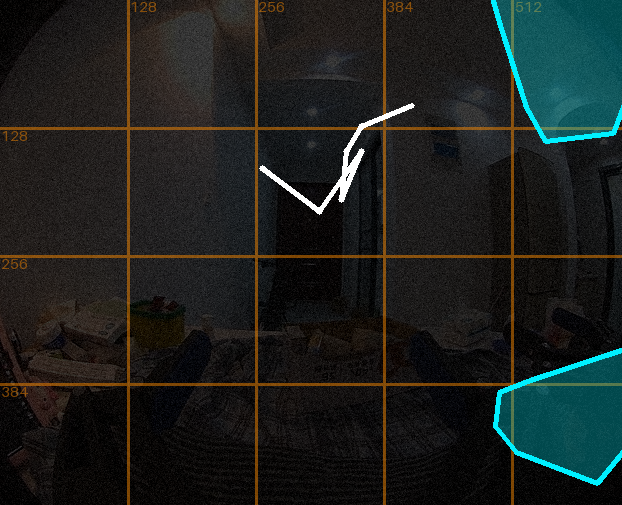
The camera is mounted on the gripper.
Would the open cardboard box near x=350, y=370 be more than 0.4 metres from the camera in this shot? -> Nope
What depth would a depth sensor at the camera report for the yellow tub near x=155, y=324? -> Roughly 0.416 metres
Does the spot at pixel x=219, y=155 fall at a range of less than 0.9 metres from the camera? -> Nope
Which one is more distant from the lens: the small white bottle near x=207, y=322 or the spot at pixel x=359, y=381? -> The small white bottle near x=207, y=322
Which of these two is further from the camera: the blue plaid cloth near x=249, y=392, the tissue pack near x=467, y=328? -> The tissue pack
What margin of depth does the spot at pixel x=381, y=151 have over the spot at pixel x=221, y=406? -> Roughly 2.114 metres
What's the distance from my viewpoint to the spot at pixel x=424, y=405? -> Roughly 0.271 metres
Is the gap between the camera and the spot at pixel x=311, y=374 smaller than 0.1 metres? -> Nope
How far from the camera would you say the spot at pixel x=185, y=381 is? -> Roughly 0.079 metres
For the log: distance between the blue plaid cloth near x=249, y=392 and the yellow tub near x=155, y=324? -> Roughly 0.271 metres
